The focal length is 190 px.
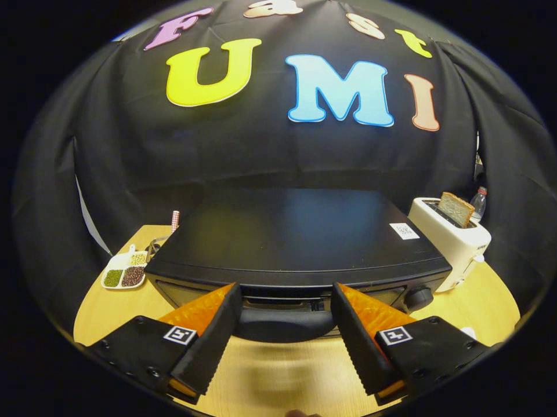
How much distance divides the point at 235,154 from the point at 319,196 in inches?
13.21

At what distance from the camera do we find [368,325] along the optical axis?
7.1 centimetres

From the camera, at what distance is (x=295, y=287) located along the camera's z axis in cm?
13.6

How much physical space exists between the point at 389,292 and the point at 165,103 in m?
0.735

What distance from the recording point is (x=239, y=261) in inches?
6.46

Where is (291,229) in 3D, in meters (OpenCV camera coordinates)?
(0.015, 0.027, 0.213)

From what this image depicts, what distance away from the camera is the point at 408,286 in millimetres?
135

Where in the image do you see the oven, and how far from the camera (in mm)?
[297, 243], 188 mm

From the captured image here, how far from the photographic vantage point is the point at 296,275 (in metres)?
0.147

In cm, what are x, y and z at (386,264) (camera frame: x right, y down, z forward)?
(10.2, 6.2, 15.0)

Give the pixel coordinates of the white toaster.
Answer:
(451, 240)

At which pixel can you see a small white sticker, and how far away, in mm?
[404, 231], 198 mm

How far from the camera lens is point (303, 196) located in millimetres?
302

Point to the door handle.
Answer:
(286,324)

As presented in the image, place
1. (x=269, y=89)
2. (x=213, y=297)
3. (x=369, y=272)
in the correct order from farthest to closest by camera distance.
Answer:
(x=269, y=89) → (x=369, y=272) → (x=213, y=297)

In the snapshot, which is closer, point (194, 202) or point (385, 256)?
point (385, 256)

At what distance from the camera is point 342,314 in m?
0.100

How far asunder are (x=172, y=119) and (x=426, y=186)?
3.303ft

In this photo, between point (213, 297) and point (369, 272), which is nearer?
point (213, 297)

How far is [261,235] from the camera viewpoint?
203 millimetres

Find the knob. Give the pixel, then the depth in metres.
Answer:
(418, 297), 0.134 metres

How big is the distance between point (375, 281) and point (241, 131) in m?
0.525

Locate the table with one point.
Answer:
(274, 376)
